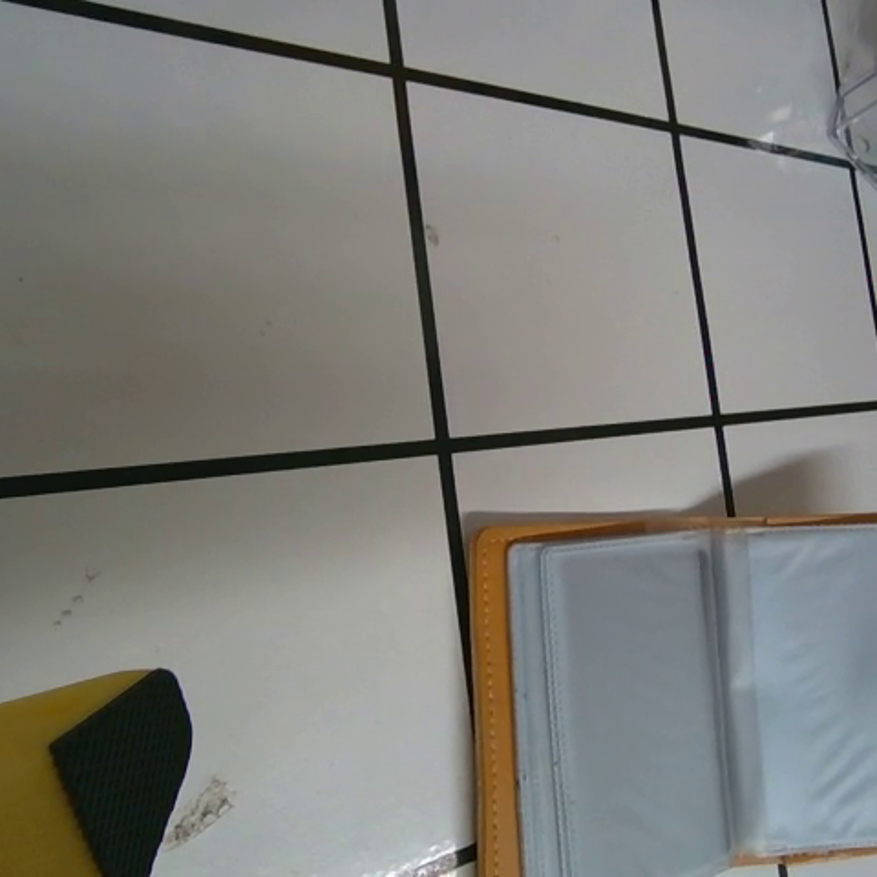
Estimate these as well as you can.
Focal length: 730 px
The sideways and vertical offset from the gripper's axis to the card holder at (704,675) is 5.0 cm to the right and 8.0 cm down.
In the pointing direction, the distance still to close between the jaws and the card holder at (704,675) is 8.8 cm.
